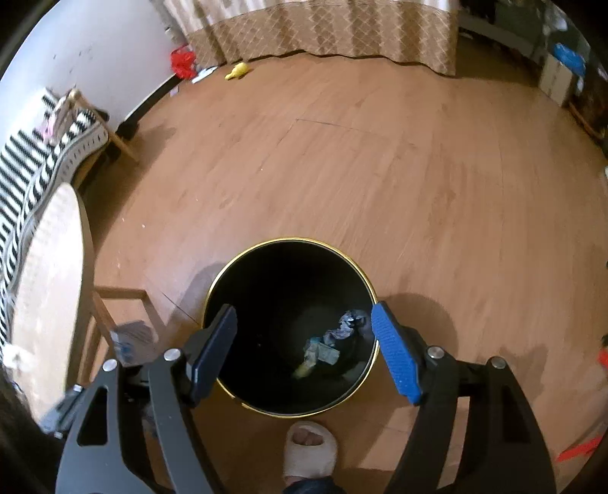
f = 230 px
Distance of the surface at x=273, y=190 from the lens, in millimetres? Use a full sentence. The estimated depth of the surface at x=273, y=190 from the camera is 706 mm.
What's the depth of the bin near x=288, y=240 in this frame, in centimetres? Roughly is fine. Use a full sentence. From the viewpoint of this photo, the bin near x=288, y=240 is 33 cm away.
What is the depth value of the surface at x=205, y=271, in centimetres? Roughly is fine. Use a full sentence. The surface at x=205, y=271 is at a depth of 65 cm.
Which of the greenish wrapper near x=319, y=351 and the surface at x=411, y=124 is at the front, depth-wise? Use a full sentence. Of the greenish wrapper near x=319, y=351 and the surface at x=411, y=124, nearest the camera position is the greenish wrapper near x=319, y=351.
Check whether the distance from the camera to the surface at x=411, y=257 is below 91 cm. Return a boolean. true
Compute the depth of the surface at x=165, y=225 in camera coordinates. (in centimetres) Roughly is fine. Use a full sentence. Relative to the camera, the surface at x=165, y=225 sits at a depth of 76 cm.
